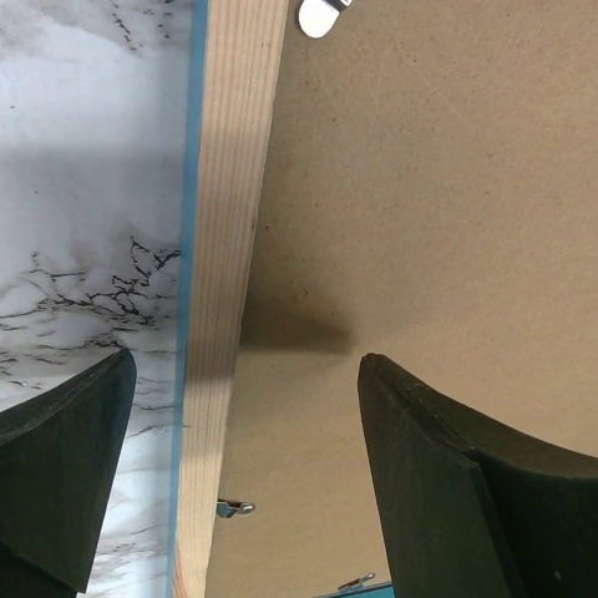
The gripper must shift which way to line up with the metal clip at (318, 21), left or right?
right
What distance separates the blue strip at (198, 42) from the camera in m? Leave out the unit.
0.103
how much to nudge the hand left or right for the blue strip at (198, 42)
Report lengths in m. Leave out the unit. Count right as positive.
-0.009
